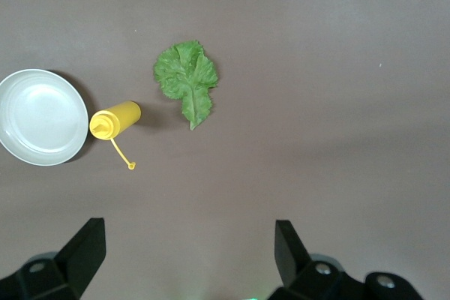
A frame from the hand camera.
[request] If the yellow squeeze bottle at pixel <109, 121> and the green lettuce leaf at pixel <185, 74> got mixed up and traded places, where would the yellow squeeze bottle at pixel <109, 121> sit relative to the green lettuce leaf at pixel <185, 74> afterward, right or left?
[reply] Right
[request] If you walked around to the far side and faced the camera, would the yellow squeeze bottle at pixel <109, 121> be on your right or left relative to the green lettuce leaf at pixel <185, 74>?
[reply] Right
